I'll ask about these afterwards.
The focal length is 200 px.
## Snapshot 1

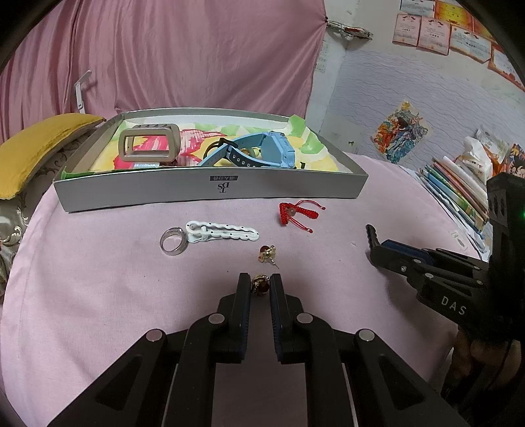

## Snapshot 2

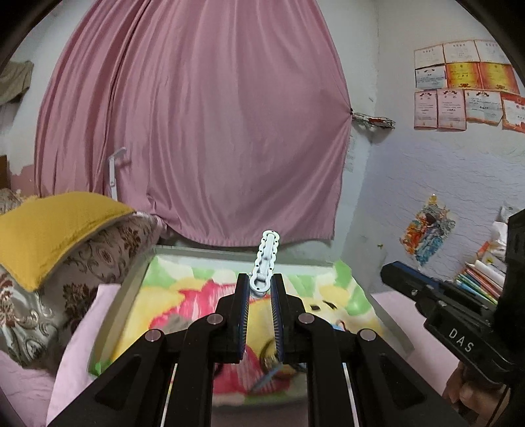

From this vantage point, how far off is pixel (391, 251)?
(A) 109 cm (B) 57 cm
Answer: A
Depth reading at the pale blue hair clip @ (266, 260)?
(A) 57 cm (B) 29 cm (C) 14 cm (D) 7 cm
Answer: C
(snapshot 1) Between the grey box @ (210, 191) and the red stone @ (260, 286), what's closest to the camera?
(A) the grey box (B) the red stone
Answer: B
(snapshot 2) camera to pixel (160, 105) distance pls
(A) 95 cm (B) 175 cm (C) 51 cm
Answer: A
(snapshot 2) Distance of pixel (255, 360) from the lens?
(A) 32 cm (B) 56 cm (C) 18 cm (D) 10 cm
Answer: C
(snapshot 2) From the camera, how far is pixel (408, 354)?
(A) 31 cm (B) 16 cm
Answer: B
